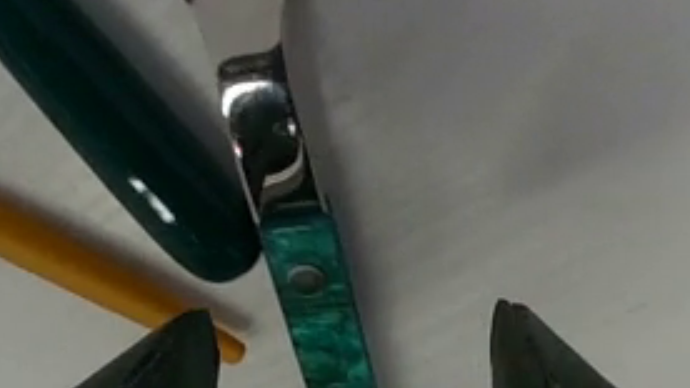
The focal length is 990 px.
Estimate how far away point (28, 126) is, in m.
0.16
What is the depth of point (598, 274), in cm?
17.8
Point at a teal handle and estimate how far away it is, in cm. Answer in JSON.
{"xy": [128, 136], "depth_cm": 15.5}
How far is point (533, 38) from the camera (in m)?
0.15
